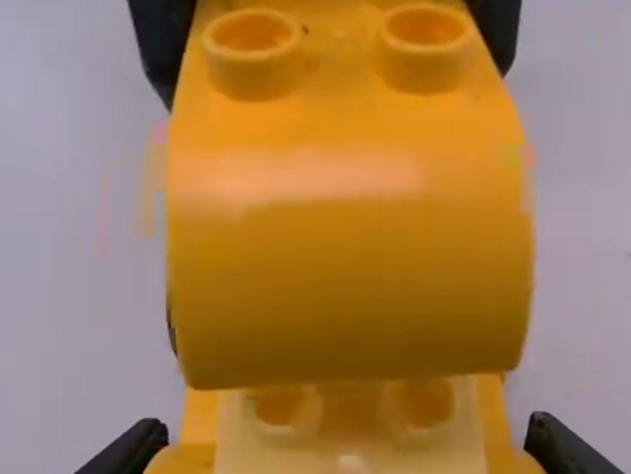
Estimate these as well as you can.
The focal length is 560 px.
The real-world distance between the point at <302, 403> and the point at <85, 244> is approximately 8.9 centimeters.
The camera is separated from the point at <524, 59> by 17.8 centimeters.
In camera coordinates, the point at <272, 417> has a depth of 6.8 centimeters.
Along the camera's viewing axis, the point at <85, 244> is 13.7 centimeters out.
